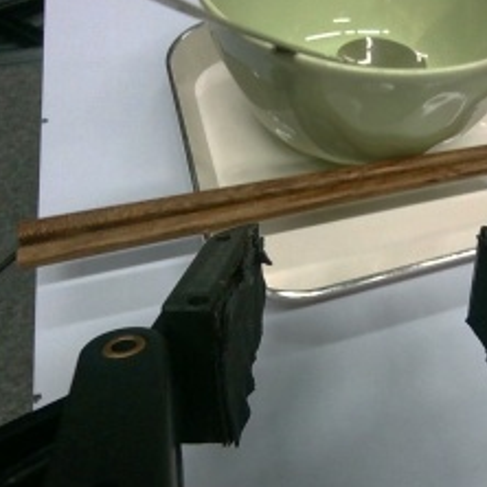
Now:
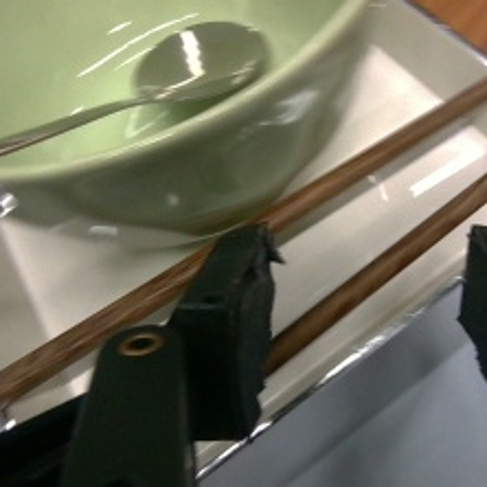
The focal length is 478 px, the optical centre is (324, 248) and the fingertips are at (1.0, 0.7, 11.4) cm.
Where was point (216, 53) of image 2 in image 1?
[385, 59]
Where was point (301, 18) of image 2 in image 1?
[459, 55]
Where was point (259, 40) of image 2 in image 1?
[419, 63]
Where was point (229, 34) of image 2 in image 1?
[399, 51]
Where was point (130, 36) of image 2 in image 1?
[344, 28]
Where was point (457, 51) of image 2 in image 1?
out of view
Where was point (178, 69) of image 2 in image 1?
[362, 55]
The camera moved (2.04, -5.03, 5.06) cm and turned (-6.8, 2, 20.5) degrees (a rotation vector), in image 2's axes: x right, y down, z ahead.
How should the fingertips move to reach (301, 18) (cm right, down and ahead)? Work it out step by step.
Match in image 1: (459, 55)
Lens distortion: small
Without the rotation = (459, 55) rotated by (6.8, -2, -20.5) degrees = (359, -47)
Parallax in y = -47 − 18 = -65 px
Pixels from centre = -47 − 248 = -295 px
Depth = (focal length × move down − pixels from centre × move ahead) / parallax = (478 × (-5.03) − (-295) × 5.06) / (-65) = (-2404.34 − (-1492.7)) / (-65) = -911.64 / (-65) = 14.0 cm
Right of the camera = (x − centre x) × depth / focal length = (301 − 324) × 14.0 / 478 = -0.7 cm
Down from the camera = (y − centre y) × depth / focal length = (18 − 248) × 14.0 / 478 = -6.7 cm
From the fingertips = (right, down, depth) − fingertips = (-0.7, -6.7, 14.0) − (1.0, 0.7, 11.4) = (-1.7, -7.4, 2.6) cm
Between the fingers? no
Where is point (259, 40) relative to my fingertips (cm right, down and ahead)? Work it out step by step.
Match in image 1: (419, 63)
Lens distortion: small
Without the rotation = (419, 63) rotated by (6.8, -2, -20.5) degrees = (322, -24)
Parallax in y = -24 − 40 = -64 px
Pixels from centre = -24 − 248 = -272 px
Depth = (focal length × move down − pixels from centre × move ahead) / parallax = (478 × (-5.03) − (-272) × 5.06) / (-64) = (-2404.34 − (-1376.32)) / (-64) = -1028.02 / (-64) = 16.1 cm
Right of the camera = (x − centre x) × depth / focal length = (259 − 324) × 16.1 / 478 = -2.2 cm
Down from the camera = (y − centre y) × depth / focal length = (40 − 248) × 16.1 / 478 = -7.0 cm
From the fingertips = (right, down, depth) − fingertips = (-2.2, -7.0, 16.1) − (1.0, 0.7, 11.4) = (-3.2, -7.7, 4.7) cm
Between the fingers? no
